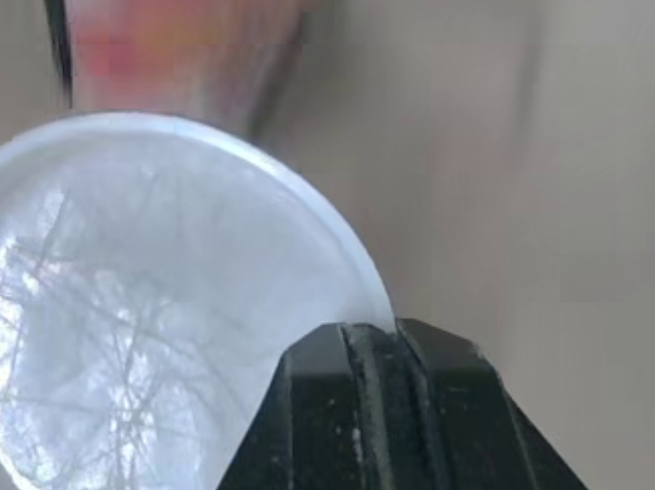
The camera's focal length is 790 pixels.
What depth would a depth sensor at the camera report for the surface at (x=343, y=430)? around 6.8 centimeters
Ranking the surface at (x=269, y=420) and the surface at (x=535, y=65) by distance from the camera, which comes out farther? the surface at (x=535, y=65)
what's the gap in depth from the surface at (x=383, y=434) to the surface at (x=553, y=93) around 24.2 centimeters
